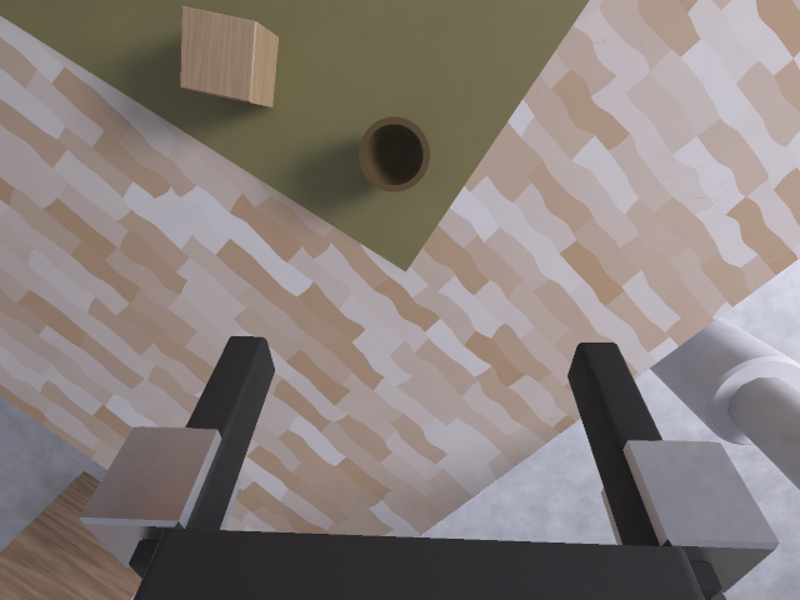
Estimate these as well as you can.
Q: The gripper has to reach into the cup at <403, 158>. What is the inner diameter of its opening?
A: 0.041 metres
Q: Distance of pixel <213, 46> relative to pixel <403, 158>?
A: 0.147 metres
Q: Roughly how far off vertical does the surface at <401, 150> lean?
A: 90°
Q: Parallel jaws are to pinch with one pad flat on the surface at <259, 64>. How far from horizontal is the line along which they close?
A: 1°
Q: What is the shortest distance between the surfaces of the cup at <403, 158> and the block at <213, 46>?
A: 0.077 metres
